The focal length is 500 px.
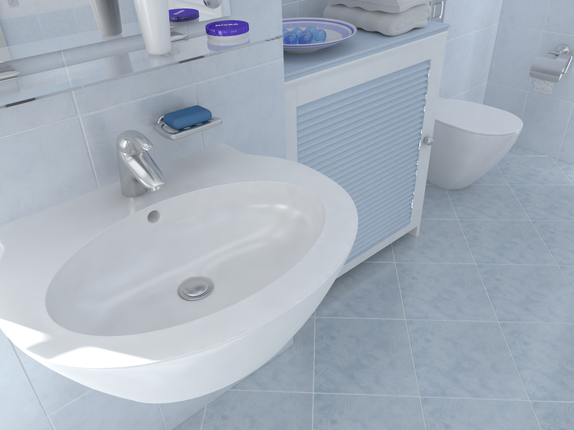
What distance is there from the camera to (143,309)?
2.95 ft

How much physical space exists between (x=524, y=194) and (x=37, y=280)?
239 centimetres

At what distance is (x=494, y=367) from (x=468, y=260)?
0.57 meters

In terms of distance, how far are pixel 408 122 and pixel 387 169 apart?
0.19 m

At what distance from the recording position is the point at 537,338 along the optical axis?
174 cm

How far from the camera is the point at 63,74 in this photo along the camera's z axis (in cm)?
78

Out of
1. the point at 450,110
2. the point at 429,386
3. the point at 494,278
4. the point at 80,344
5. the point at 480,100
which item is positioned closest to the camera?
the point at 80,344

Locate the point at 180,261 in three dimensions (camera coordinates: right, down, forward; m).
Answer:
(-0.21, 0.09, 1.00)

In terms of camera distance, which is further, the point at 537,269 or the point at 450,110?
the point at 450,110

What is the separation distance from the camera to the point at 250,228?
1.05 metres

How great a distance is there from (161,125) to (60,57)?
0.74ft

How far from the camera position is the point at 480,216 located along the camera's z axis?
7.80ft

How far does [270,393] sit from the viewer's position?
158 centimetres

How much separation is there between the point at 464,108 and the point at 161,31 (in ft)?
6.64

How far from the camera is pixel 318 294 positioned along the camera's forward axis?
0.76 meters

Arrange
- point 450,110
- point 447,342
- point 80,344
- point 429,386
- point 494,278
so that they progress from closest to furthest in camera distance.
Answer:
1. point 80,344
2. point 429,386
3. point 447,342
4. point 494,278
5. point 450,110

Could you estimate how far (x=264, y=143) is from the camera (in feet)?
4.16

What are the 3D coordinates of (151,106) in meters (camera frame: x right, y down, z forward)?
(-0.28, -0.22, 1.02)

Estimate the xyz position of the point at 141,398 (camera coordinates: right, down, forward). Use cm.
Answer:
(-22, 28, 76)

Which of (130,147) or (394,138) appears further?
(394,138)

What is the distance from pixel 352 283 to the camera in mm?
2005

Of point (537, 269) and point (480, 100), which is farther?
point (480, 100)

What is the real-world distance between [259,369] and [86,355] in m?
1.08
